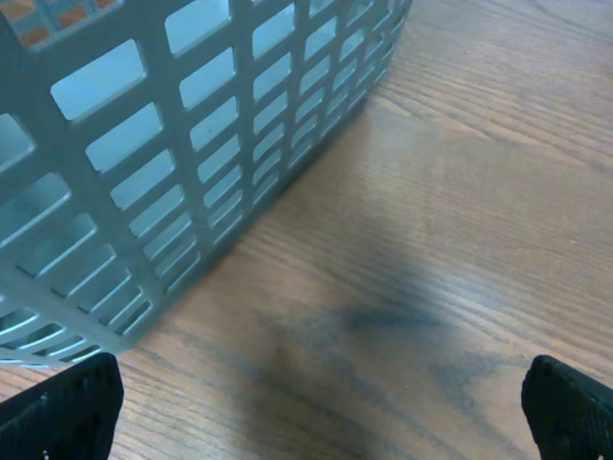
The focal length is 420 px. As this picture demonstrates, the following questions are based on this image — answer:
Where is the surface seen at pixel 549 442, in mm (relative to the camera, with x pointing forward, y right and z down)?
(83, 50, 44)

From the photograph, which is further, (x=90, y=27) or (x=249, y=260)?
(x=249, y=260)

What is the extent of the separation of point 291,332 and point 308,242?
0.07m

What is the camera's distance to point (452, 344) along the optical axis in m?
0.26

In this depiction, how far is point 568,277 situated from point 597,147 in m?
0.14

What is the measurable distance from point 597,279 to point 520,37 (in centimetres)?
27.7

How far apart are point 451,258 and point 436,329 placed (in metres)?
0.06

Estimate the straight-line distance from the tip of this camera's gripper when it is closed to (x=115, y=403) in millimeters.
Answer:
46

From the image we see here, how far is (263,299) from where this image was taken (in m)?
0.27

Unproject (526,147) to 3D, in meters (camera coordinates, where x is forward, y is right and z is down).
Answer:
(0.349, 0.189, -0.071)

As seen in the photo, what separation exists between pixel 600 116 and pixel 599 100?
0.02m

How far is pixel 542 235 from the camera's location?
305 mm

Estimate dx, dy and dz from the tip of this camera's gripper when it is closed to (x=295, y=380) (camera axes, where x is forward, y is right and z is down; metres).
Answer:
(0.151, -0.009, 0.055)

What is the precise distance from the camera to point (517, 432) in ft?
0.78

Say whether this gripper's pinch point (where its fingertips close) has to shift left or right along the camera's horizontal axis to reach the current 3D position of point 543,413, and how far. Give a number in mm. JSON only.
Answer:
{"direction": "right", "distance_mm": 48}

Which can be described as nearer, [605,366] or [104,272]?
[104,272]

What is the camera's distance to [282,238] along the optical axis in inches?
11.55

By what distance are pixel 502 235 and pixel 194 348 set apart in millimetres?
230

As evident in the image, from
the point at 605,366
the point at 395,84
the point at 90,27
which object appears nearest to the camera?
the point at 90,27

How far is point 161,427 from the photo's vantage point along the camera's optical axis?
0.23 metres

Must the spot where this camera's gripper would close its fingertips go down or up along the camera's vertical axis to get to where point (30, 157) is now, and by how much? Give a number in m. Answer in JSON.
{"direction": "up", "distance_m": 0.052}

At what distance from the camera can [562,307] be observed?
0.908 feet

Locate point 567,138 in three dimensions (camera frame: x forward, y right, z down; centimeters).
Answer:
(35.7, 23.1, -8.1)

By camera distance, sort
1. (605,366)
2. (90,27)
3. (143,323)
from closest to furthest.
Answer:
(90,27) → (143,323) → (605,366)

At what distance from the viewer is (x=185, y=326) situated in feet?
0.85

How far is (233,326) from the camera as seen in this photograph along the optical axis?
0.855 feet

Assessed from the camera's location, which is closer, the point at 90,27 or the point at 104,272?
the point at 90,27
